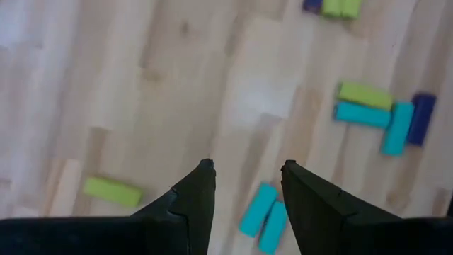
Is the yellow-green block near (110, 190) to the right of the gripper? (yes/no) No.
Relative to the cyan block near (265, 198), is the purple block near (423, 100) on the left or the right in the image? Right.
Based on this camera view, which vertical direction (down or up) increases the gripper's clearance from the yellow-green block near (110, 190)? Up.
in the picture, is the yellow-green block near (110, 190) down or up relative to the purple block near (423, 100)? Down.
Looking from the cyan block near (265, 198) in the image, is the purple block near (423, 100) up or down? Up.
